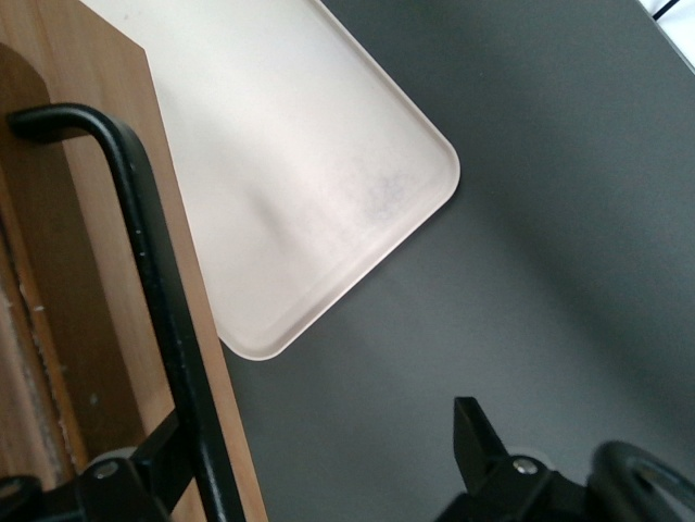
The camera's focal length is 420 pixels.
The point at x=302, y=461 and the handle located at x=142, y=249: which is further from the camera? The point at x=302, y=461
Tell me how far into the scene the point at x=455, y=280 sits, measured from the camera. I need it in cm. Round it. Approx. 37 cm
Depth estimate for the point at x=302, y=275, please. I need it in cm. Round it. Approx. 38 cm
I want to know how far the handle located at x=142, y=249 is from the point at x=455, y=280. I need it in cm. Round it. Approx. 30 cm
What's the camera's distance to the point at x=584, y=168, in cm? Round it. Approx. 36 cm
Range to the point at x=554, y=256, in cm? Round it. Approx. 37 cm
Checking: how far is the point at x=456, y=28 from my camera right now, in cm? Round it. Approx. 35 cm
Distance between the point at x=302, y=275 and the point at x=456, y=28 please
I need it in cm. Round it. Approx. 25 cm
